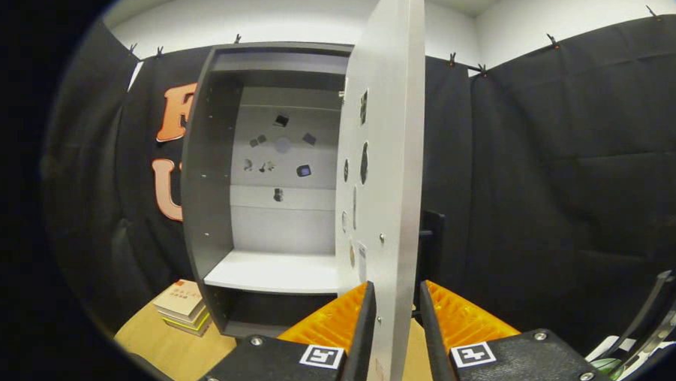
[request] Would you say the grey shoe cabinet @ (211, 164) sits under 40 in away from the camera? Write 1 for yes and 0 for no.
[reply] 1
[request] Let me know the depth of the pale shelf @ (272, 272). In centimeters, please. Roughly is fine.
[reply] ~56 cm.
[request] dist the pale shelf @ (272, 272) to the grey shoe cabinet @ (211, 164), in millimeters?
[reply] ~332 mm.
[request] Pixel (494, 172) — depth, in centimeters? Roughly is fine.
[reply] ~85 cm.
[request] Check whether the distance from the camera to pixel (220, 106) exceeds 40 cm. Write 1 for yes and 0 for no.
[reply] 1
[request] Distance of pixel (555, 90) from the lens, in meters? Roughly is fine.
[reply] ~0.52 m.
